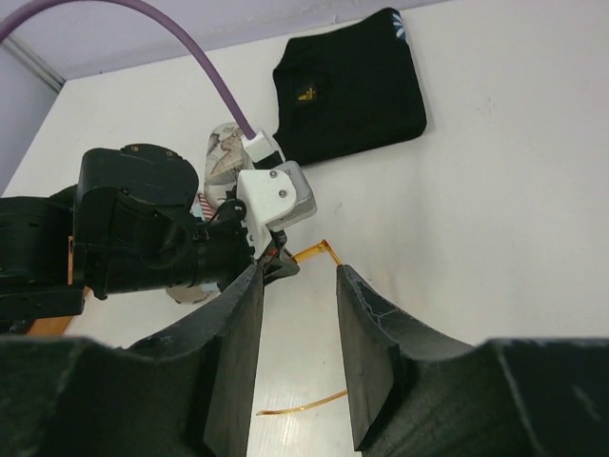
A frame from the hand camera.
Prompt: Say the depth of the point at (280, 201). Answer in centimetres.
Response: 27.2

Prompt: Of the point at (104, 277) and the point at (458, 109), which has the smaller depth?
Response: point at (104, 277)

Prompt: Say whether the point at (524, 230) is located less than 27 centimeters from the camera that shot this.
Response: no

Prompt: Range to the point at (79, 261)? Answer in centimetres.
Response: 24.1

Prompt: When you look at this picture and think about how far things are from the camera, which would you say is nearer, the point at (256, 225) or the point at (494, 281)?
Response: point at (256, 225)

